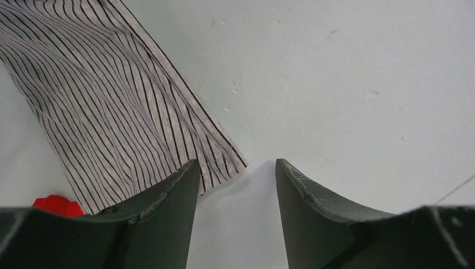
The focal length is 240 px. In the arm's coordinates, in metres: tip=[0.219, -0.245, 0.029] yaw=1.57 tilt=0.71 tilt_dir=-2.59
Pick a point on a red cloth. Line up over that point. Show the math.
Red cloth: pixel (55, 204)
Where the gripper would land: (248, 155)
Error right in the image ≈ -0.238 m
Error up in the image ≈ -0.093 m
Image right, in the arm's axes = (cos(yaw), sin(yaw)) = (cos(1.57), sin(1.57)) = (0.001, 1.000)
Image up, in the arm's axes = (-sin(yaw), cos(yaw)) = (-1.000, 0.001)
Move = error right × image right + error up × image up = -0.238 × (0.001, 1.000) + (-0.093) × (-1.000, 0.001) = (0.093, -0.238) m
Target = tip + move = (0.219, -0.245) + (0.093, -0.238) = (0.312, -0.483) m
Length of the move = √(0.093² + (-0.238)²) = 0.256 m
Lined up before the move (within 0.02 m)? 0.256 ≥ 0.02, so no
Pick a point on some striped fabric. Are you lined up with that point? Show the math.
Striped fabric: pixel (127, 123)
Where the gripper would land: (248, 155)
Error right in the image ≈ -0.107 m
Error up in the image ≈ 0.014 m
Image right, in the arm's axes = (cos(yaw), sin(yaw)) = (cos(1.57), sin(1.57)) = (0.001, 1.000)
Image up, in the arm's axes = (-sin(yaw), cos(yaw)) = (-1.000, 0.001)
Move = error right × image right + error up × image up = -0.107 × (0.001, 1.000) + 0.014 × (-1.000, 0.001) = (-0.014, -0.107) m
Target = tip + move = (0.219, -0.245) + (-0.014, -0.107) = (0.205, -0.352) m
Length of the move = √((-0.014)² + (-0.107)²) = 0.108 m
Lined up (within 0.02 m)? 0.108 ≥ 0.02, so no
